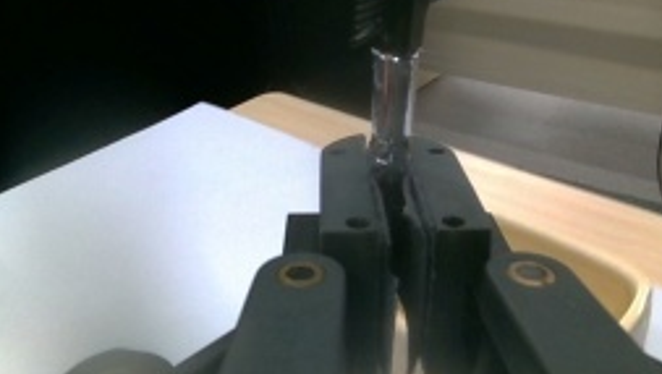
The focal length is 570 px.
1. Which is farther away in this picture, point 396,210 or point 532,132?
point 532,132
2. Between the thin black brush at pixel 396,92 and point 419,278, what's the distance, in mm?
roughly 29 millimeters
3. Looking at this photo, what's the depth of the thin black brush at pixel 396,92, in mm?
roughly 89 millimeters
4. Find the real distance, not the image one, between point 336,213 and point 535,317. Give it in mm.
roughly 31 millimeters
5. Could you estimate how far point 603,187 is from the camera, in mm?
roughly 1568 millimeters
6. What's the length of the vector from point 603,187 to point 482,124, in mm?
roughly 385 millimeters
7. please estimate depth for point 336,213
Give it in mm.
roughly 83 millimeters
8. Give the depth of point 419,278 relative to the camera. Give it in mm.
roughly 81 millimeters
